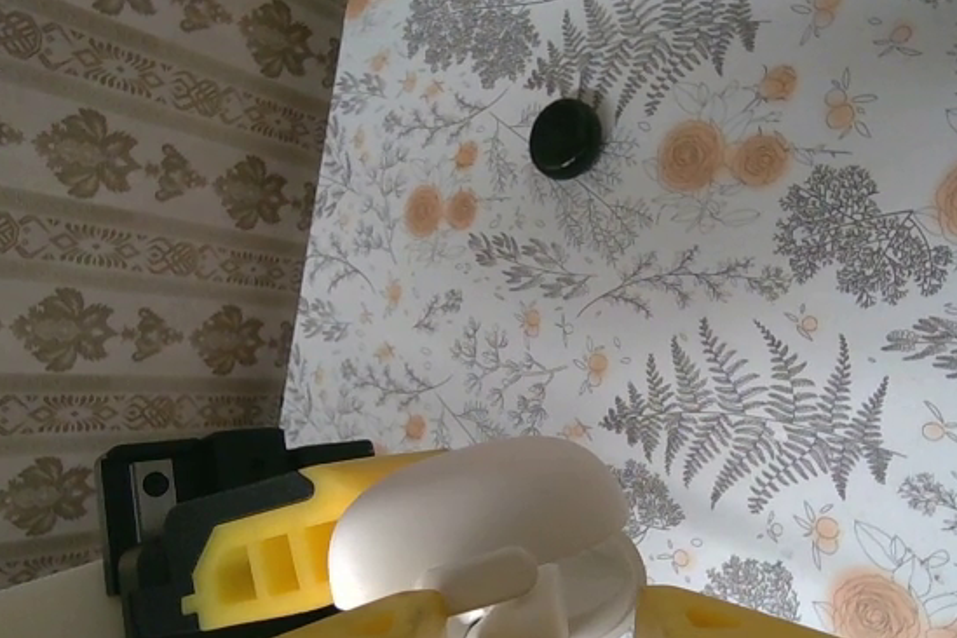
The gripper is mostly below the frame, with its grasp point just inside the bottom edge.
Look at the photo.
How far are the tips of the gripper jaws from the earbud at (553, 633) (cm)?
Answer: 0.5 cm.
